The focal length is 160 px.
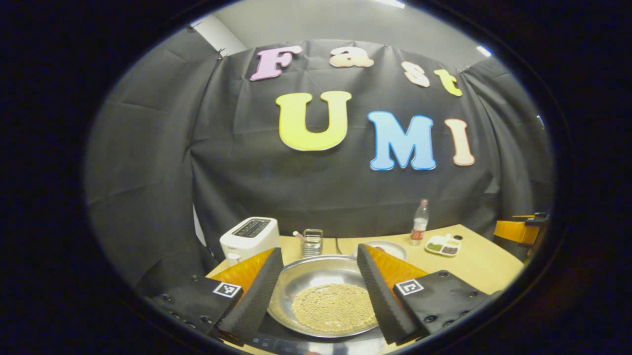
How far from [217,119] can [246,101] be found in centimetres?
19.2

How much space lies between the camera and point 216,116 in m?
0.692

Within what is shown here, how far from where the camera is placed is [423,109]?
0.655 m

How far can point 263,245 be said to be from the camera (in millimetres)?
423

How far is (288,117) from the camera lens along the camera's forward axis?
0.681 meters

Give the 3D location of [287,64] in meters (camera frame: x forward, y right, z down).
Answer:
(0.701, -0.170, -0.794)

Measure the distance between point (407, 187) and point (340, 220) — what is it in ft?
1.227

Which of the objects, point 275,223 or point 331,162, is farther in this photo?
point 331,162

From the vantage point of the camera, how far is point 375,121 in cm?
67.8

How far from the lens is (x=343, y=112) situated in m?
0.672

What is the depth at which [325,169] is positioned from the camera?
0.703 meters

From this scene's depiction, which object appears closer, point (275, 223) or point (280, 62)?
point (275, 223)

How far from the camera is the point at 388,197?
0.692 meters

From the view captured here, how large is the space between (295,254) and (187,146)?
84.8cm

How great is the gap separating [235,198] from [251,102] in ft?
1.895

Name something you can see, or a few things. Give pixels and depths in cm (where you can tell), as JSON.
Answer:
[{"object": "wire utensil holder", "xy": [312, 242]}, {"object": "steel pot", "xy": [321, 276]}, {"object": "black induction cooktop", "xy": [276, 339]}, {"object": "white toaster", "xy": [249, 236], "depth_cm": 41.9}]

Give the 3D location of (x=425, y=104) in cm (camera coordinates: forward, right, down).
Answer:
(65.2, 64.5, -50.4)
